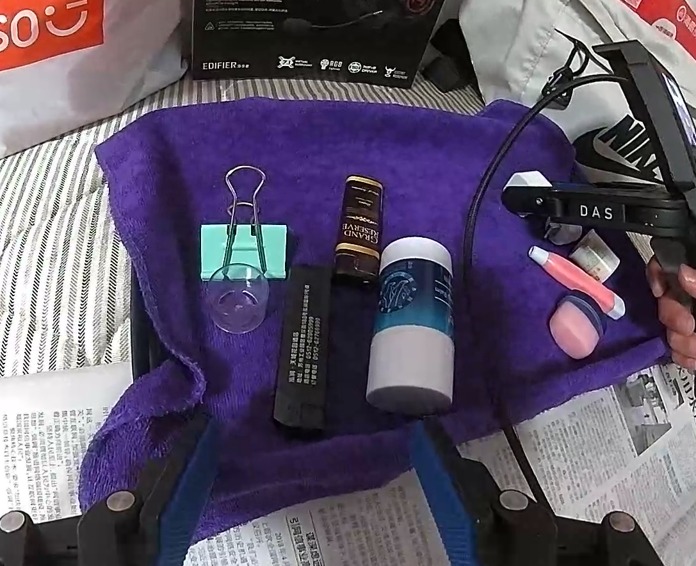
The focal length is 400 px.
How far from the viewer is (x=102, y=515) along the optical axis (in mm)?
58

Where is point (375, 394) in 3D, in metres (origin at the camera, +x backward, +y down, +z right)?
(-0.149, 0.043, 0.011)

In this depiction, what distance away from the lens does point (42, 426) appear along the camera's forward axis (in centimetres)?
12.3

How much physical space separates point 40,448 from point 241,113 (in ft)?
0.691

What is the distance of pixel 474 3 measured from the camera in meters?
0.316

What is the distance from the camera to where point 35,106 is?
0.182 metres

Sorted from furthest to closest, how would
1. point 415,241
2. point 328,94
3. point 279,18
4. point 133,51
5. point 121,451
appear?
1. point 328,94
2. point 279,18
3. point 133,51
4. point 415,241
5. point 121,451

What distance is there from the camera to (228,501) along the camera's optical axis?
4.41 inches

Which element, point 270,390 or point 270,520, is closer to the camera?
point 270,520

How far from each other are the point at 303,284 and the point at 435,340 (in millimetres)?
66

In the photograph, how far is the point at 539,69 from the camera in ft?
0.940

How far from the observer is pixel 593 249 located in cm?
24.0

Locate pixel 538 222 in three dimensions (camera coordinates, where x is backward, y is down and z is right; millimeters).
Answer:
(-274, -49, 145)

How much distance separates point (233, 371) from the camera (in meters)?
0.161

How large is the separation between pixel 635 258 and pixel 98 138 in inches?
16.21

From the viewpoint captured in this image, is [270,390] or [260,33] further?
[260,33]

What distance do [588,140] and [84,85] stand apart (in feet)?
1.376

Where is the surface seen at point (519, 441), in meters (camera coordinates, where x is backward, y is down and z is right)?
(-0.178, 0.079, 0.090)

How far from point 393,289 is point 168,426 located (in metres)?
0.106

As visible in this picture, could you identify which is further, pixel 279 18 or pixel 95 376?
pixel 279 18

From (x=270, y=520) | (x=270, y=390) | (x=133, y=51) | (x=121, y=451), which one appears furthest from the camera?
(x=133, y=51)

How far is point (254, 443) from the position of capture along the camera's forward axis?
0.477 feet

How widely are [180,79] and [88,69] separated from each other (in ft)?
0.373
